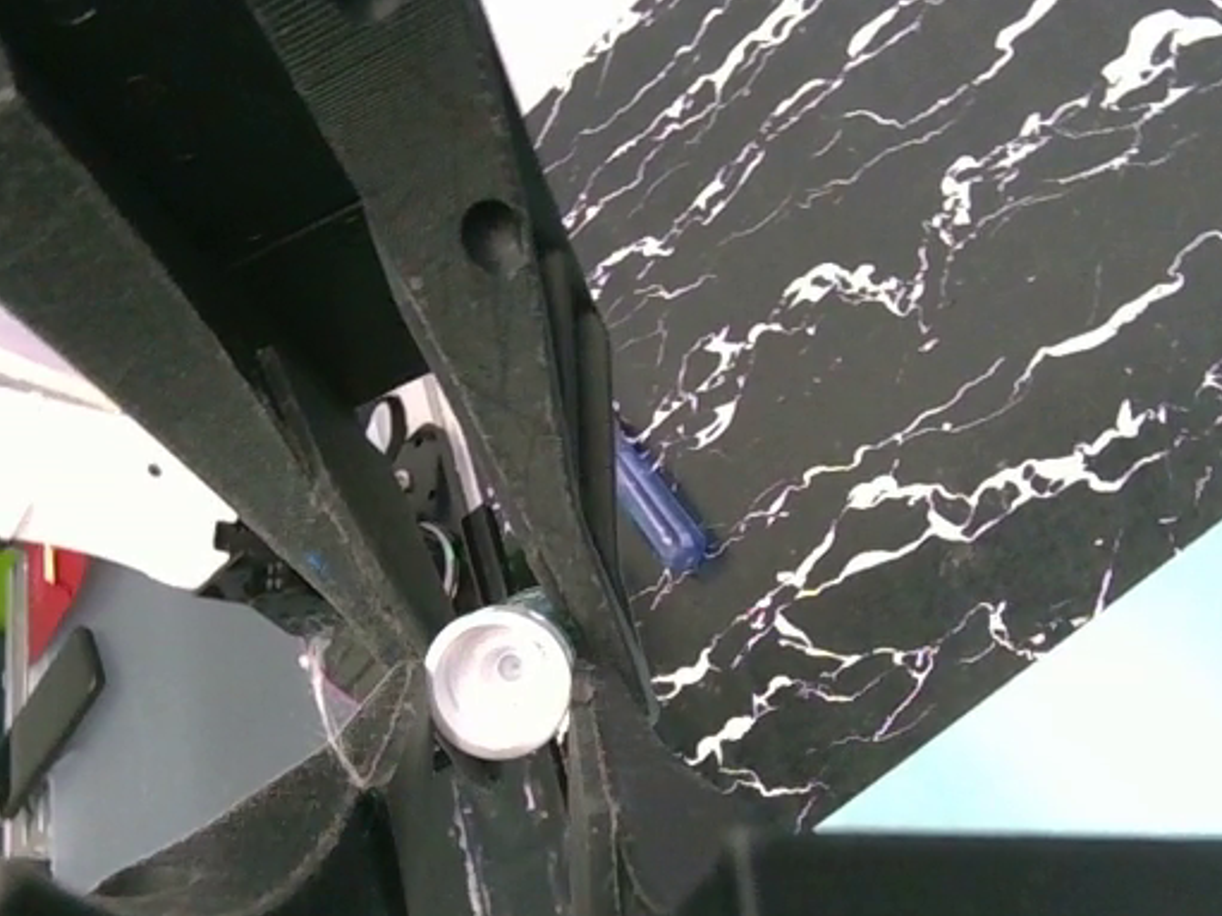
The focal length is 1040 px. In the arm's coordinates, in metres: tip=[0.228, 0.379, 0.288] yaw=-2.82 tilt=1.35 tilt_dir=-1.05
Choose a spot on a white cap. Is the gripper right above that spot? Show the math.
White cap: pixel (500, 663)
Going straight down, the gripper lands at: (501, 683)
Offset right in the picture ≈ 0.007 m
Offset up in the picture ≈ 0.000 m
Picture right, in the arm's axes = (cos(yaw), sin(yaw)) = (cos(-2.82), sin(-2.82)) = (-0.949, -0.316)
Picture up, in the arm's axes = (-sin(yaw), cos(yaw)) = (0.316, -0.949)
Move = offset right * picture right + offset up * picture up = 0.007 * (-0.949, -0.316) + 0.000 * (0.316, -0.949) = (-0.007, -0.002) m
New position = tip + move = (0.228, 0.379) + (-0.007, -0.002) = (0.221, 0.377) m
Distance to move = sqrt((-0.007)^2 + (-0.002)^2) = 0.007 m
Lined up (within 0.02 m)? 0.007 < 0.02, so yes
